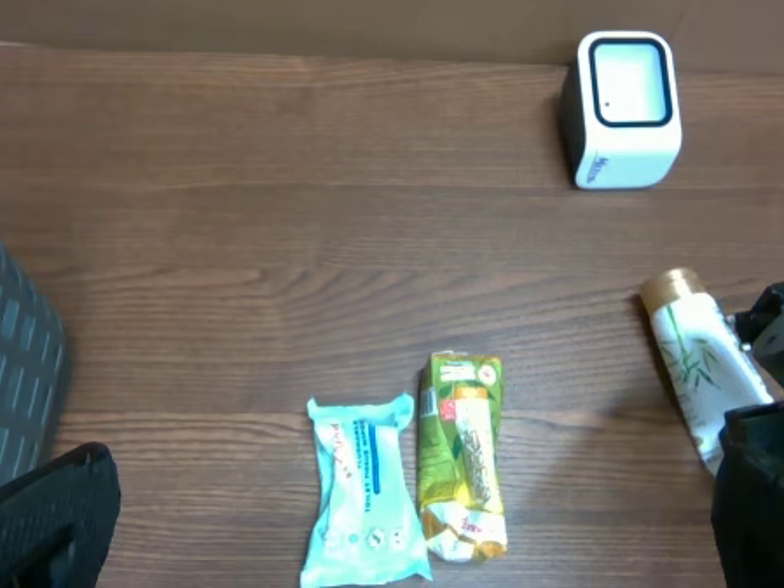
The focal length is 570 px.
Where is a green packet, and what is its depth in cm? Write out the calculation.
Position in the image: (463, 377)
Edges: (419, 457), (494, 456)
Apparent size = √((494 - 419)² + (457 - 456)²) = 75 px
True size ≈ 5.3 cm
Distance = focal length × true size / apparent size = 570 × 5.3 / 75 = 40.3 cm
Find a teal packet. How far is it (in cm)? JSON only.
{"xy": [365, 552], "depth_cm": 36.6}
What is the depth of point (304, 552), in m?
0.387
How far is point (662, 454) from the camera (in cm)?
43.3
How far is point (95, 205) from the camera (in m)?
0.494
